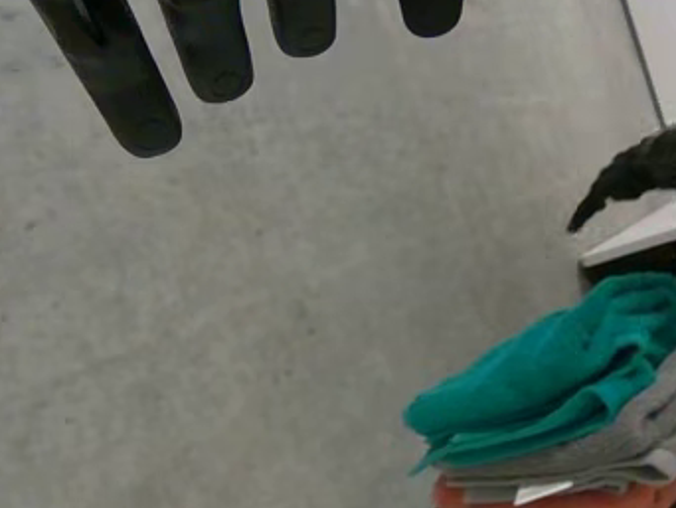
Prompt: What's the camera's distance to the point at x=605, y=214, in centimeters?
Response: 196.5 centimeters

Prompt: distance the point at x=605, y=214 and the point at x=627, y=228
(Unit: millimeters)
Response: 147 millimeters

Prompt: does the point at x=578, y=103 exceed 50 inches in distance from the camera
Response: yes

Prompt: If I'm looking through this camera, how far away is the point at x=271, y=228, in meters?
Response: 1.021 meters

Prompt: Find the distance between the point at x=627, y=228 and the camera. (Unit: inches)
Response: 81.4 inches

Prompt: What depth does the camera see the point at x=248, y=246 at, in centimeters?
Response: 98.2 centimeters

